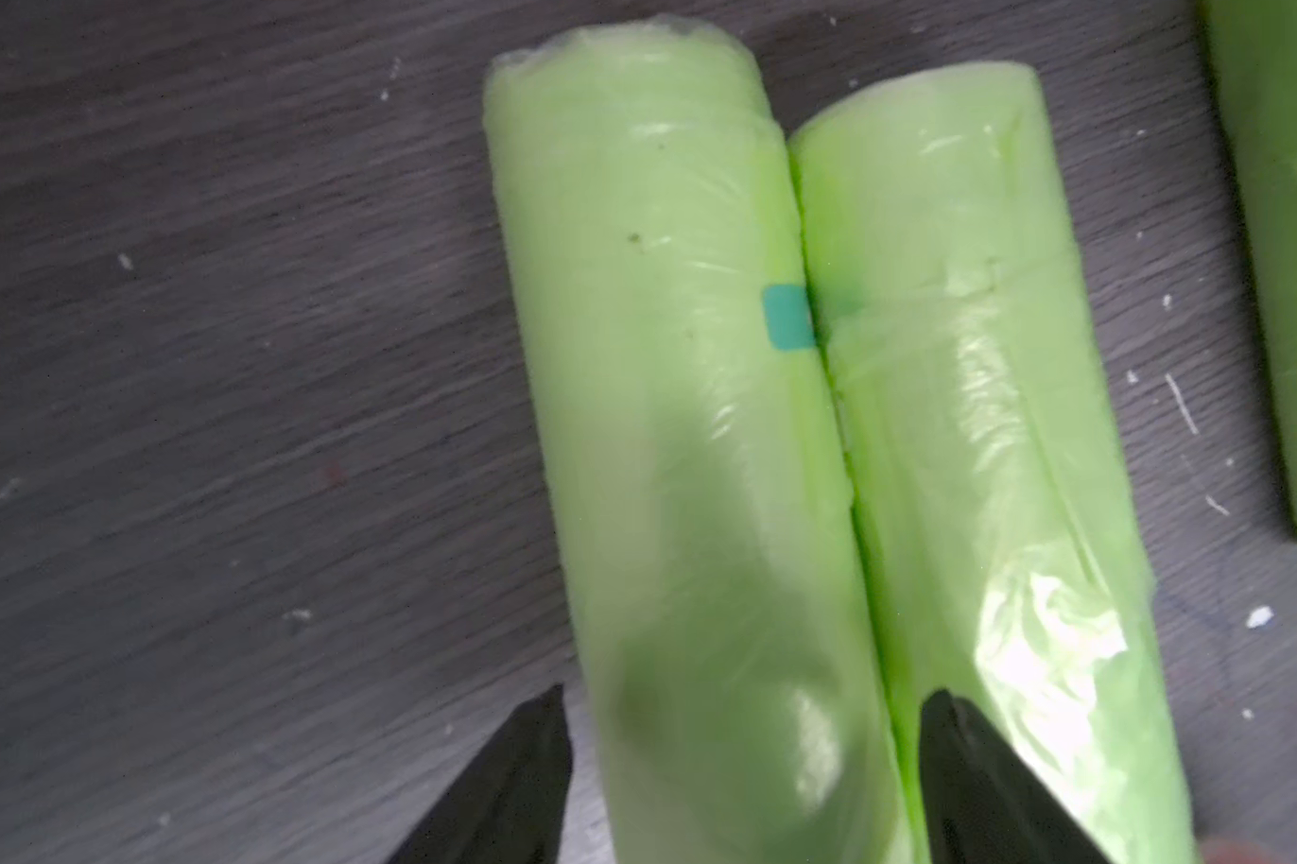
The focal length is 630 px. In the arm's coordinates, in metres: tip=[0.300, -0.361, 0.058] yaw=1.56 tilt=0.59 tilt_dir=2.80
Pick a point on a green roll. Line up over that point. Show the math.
Green roll: at (1009, 569)
Going straight down, the gripper lands at: (733, 738)
Error right in the image ≈ 0.040 m
Error up in the image ≈ 0.024 m
Image right, in the arm's axes = (cos(yaw), sin(yaw)) = (cos(1.56), sin(1.56)) = (0.011, 1.000)
Image up, in the arm's axes = (-sin(yaw), cos(yaw)) = (-1.000, 0.011)
Move = error right × image right + error up × image up = 0.040 × (0.011, 1.000) + 0.024 × (-1.000, 0.011) = (-0.024, 0.040) m
Goal = tip + move = (0.300, -0.361) + (-0.024, 0.040) = (0.276, -0.321) m
Length of the move = √((-0.024)² + 0.040²) = 0.047 m
Already lined up (within 0.02 m)? 0.047 ≥ 0.02, so no
